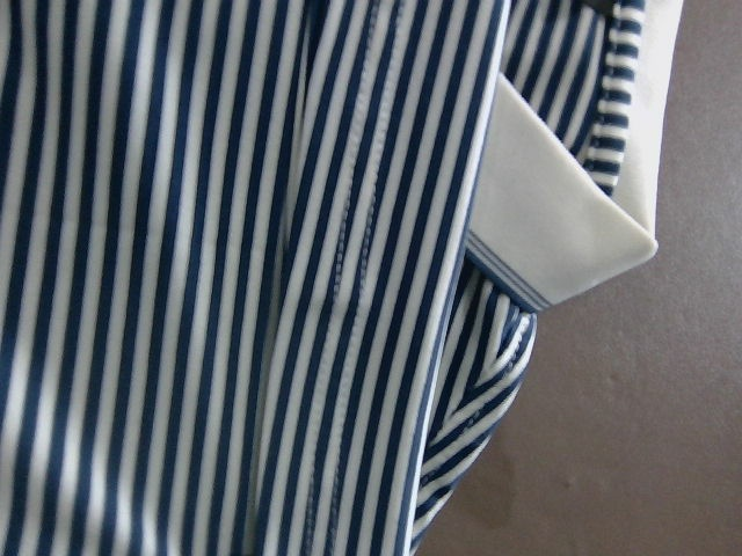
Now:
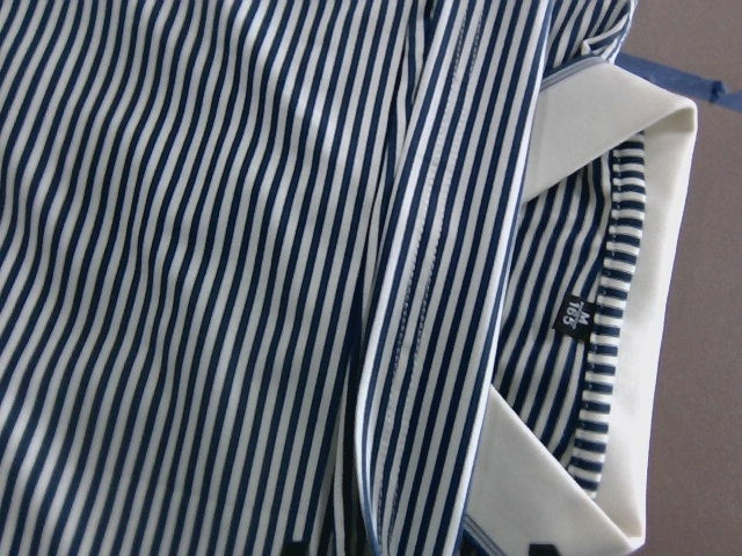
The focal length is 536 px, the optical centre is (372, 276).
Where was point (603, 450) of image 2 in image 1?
[622, 147]
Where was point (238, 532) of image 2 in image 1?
[175, 265]
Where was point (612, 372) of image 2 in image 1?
[635, 54]
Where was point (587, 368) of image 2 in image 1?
[608, 49]
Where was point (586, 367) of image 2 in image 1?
[607, 48]
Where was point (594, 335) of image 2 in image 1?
[617, 8]
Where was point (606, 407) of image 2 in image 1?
[627, 96]
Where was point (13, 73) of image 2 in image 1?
out of view
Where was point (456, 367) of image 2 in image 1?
[459, 37]
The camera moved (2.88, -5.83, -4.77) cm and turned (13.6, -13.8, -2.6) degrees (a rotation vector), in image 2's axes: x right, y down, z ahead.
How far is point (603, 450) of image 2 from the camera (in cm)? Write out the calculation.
In image 1: (622, 147)
Lens distortion: small
With the camera's turn undone = (622, 147) rotated by (-13.6, 13.8, 2.6) degrees = (796, 283)
Shift in x = 796 - 603 = 193 px
Pixels from centre = 796 - 372 = 424 px
Depth = (focal length * move right - pixels from centre * move ahead) / shift = (536 * 2.88 - 424 * (-4.77)) / 193 = (1543.68 - (-2022.48)) / 193 = 3566.16 / 193 = 18.5 cm
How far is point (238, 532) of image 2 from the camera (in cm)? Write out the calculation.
In image 1: (175, 265)
Lens distortion: small
With the camera's turn undone = (175, 265) rotated by (-13.6, 13.8, 2.6) degrees = (308, 386)
Shift in y = 386 - 532 = -146 px
Pixels from centre = 386 - 276 = 110 px
Depth = (focal length * move down - pixels from centre * move ahead) / shift = (536 * (-5.83) - 110 * (-4.77)) / (-146) = (-3124.88 - (-524.7)) / (-146) = -2600.18 / (-146) = 17.8 cm
